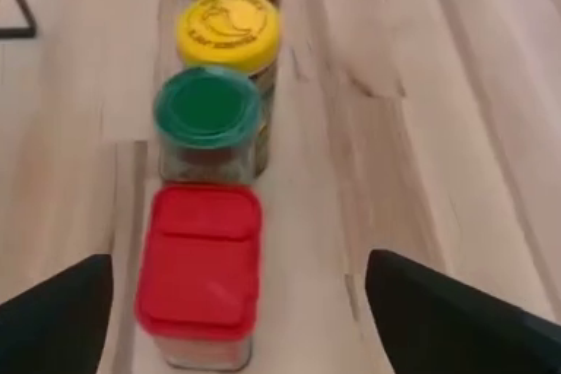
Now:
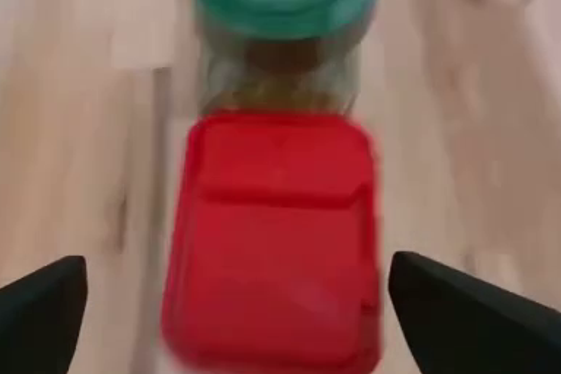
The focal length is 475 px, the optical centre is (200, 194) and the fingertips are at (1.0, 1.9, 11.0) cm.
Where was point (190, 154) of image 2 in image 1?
[153, 208]
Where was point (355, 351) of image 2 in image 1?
[241, 320]
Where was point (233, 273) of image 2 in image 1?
[176, 279]
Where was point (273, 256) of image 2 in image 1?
[200, 269]
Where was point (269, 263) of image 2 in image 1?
[197, 273]
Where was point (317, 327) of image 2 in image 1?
[222, 307]
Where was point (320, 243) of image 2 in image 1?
[226, 261]
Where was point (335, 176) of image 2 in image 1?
[236, 223]
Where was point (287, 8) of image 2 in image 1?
[206, 131]
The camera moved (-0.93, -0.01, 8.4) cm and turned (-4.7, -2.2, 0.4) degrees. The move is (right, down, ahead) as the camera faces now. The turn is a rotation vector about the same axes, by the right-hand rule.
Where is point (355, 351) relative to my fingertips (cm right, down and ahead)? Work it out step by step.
Match in image 1: (241, 320)
Lens distortion: small
With the camera's turn undone = (241, 320) rotated by (4.7, 2.2, -0.4) degrees = (259, 279)
Parallax in x = 259 - 355 = -96 px
Pixels from centre = 259 - 200 = 59 px
Depth = (focal length * move right - pixels from centre * move ahead) / parallax = (475 * (-0.93) - 59 * 8.4) / (-96) = (-441.75 - 495.6) / (-96) = -937.35 / (-96) = 9.8 cm
Right of the camera = (x - centre x) * depth / focal length = (355 - 200) * 9.8 / 475 = 3.2 cm
Down from the camera = (y - centre y) * depth / focal length = (351 - 194) * 9.8 / 475 = 3.2 cm
Offset = (right, down, depth) - fingertips = (3.2, 3.2, 9.8) - (1.0, 1.9, 11.0) = (2.2, 1.3, -1.2) cm
Between the fingers? maybe
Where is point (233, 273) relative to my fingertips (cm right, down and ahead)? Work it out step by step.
Match in image 1: (176, 279)
Lens distortion: small
With the camera's turn undone = (176, 279) rotated by (4.7, 2.2, -0.4) degrees = (195, 239)
Parallax in x = 195 - 233 = -38 px
Pixels from centre = 195 - 200 = -5 px
Depth = (focal length * move right - pixels from centre * move ahead) / parallax = (475 * (-0.93) - (-5) * 8.4) / (-38) = (-441.75 - (-42)) / (-38) = -399.75 / (-38) = 10.5 cm
Right of the camera = (x - centre x) * depth / focal length = (233 - 200) * 10.5 / 475 = 0.7 cm
Down from the camera = (y - centre y) * depth / focal length = (273 - 194) * 10.5 / 475 = 1.7 cm
Offset = (right, down, depth) - fingertips = (0.7, 1.7, 10.5) - (1.0, 1.9, 11.0) = (-0.3, -0.2, -0.5) cm
Between the fingers? yes
